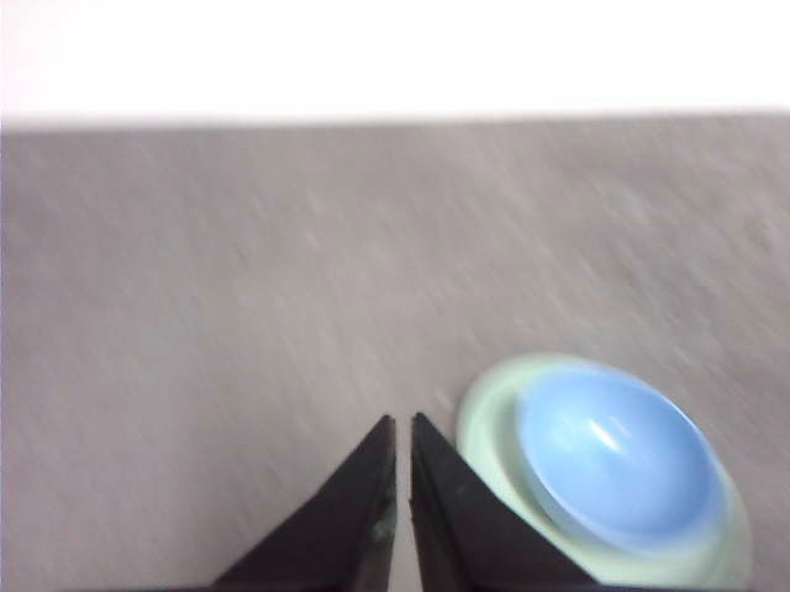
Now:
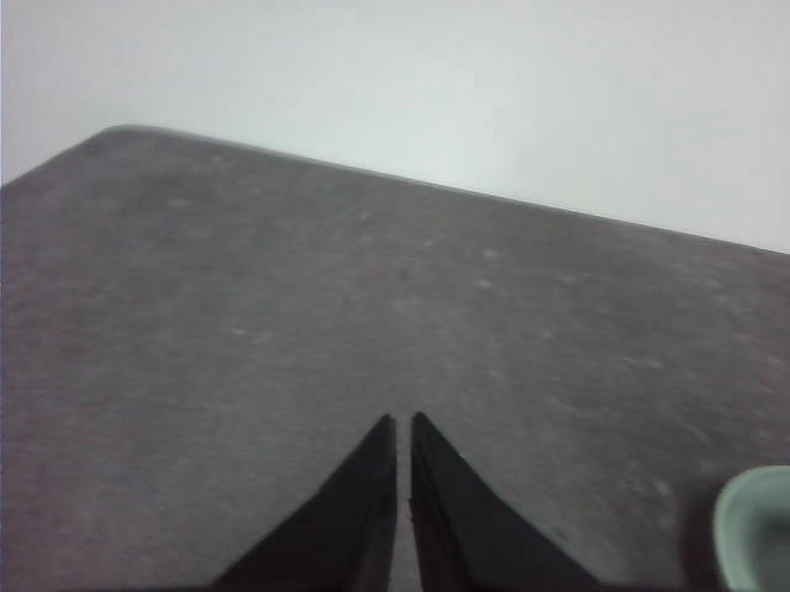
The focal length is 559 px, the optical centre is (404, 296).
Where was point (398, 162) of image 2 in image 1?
[214, 115]
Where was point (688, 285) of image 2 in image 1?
[485, 187]
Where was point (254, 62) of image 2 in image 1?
[34, 52]
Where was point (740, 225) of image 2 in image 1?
[535, 103]
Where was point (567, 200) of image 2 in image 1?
[382, 115]
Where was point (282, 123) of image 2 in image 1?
[84, 104]
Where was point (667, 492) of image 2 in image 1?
[446, 398]
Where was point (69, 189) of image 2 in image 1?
out of view
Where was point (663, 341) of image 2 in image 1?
[458, 257]
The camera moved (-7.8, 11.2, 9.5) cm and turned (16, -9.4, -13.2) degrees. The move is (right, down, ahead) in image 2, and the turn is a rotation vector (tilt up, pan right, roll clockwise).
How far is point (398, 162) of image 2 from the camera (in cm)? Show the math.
Same point in image 1: (214, 115)
Lens distortion: small
Without the rotation = (214, 115) rotated by (-16, 9.4, 13.2) degrees = (344, 255)
Shift in y = 255 − 162 = 93 px
Pixels from centre = 255 − 296 = -41 px
Depth = (focal length × move down − pixels from centre × move ahead) / shift = (559 × 11.2 − (-41) × 9.5) / 93 = (6260.8 − (-389.5)) / 93 = 6650.3 / 93 = 71.5 cm
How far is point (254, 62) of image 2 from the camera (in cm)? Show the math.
Same point in image 1: (34, 52)
Lens distortion: small
Without the rotation = (34, 52) rotated by (-16, 9.4, 13.2) degrees = (215, 178)
Shift in y = 178 − 62 = 116 px
Pixels from centre = 178 − 296 = -118 px
Depth = (focal length × move down − pixels from centre × move ahead) / shift = (559 × 11.2 − (-118) × 9.5) / 116 = (6260.8 − (-1121)) / 116 = 7381.8 / 116 = 63.6 cm
